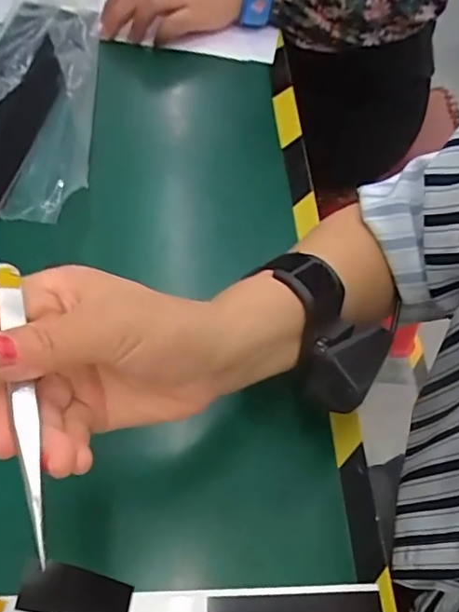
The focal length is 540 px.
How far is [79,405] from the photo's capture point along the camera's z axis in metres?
0.221

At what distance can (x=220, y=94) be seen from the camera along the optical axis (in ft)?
2.013

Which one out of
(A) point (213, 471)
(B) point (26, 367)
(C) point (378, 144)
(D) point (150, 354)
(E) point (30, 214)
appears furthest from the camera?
(C) point (378, 144)

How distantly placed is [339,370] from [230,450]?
0.303 ft

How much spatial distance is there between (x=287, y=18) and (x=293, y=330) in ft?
1.486

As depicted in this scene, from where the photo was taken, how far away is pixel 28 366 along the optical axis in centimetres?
19.2

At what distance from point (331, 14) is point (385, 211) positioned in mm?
374

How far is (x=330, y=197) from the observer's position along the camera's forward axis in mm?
997

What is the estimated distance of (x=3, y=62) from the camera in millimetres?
539

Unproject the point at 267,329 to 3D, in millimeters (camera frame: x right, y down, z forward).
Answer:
(19, 13, 269)

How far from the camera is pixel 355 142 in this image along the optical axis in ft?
3.134

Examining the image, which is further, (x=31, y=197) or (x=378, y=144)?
(x=378, y=144)

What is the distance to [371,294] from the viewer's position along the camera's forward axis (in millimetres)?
341

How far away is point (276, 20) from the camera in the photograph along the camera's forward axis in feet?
2.040

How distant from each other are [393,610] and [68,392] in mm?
197

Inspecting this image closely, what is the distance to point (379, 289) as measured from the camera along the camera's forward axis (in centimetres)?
34.0

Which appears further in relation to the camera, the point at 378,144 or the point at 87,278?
the point at 378,144

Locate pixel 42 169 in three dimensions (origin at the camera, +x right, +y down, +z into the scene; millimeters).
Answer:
(-152, -107, 461)

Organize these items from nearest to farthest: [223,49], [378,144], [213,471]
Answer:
[213,471] < [223,49] < [378,144]

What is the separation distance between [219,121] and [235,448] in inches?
16.70

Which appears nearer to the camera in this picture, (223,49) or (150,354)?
(150,354)

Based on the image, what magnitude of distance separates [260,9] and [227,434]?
46.2cm

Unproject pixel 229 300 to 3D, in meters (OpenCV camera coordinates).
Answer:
(0.000, -0.001, 0.264)
